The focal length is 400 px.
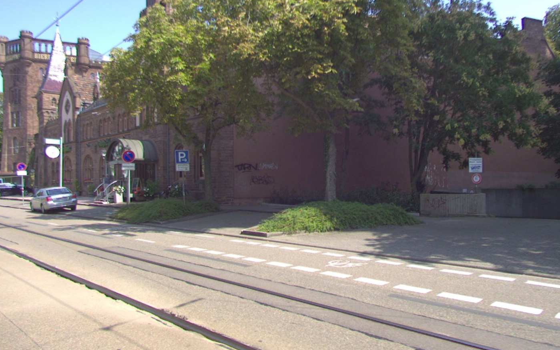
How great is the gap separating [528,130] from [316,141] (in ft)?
41.9

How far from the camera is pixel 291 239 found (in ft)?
37.6

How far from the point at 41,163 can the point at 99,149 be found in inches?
658

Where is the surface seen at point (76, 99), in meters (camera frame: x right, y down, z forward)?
(-19.80, -7.16, 40.37)

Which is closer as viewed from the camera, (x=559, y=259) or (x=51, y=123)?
(x=559, y=259)

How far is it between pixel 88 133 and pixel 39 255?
110 ft

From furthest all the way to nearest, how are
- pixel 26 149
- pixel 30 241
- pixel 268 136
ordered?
pixel 26 149, pixel 268 136, pixel 30 241

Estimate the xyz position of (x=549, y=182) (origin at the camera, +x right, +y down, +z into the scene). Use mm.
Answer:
(23020, 644, 32715)

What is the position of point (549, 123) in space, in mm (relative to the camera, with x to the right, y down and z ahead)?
(13563, -2527, 19293)

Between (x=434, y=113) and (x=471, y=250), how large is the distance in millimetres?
13498

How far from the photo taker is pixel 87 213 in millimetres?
23647

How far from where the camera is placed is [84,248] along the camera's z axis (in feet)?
33.4

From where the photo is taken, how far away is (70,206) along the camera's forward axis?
2445 cm

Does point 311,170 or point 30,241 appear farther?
point 311,170

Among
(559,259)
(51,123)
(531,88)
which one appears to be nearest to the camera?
(559,259)

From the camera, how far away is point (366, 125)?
73.2 ft

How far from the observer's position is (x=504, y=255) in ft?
26.3

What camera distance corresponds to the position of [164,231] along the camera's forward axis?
14.7 metres

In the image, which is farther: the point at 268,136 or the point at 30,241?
the point at 268,136

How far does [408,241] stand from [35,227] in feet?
45.8

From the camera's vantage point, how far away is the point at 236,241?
1137 cm

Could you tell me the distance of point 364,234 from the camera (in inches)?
464

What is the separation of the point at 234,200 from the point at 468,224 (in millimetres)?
14342
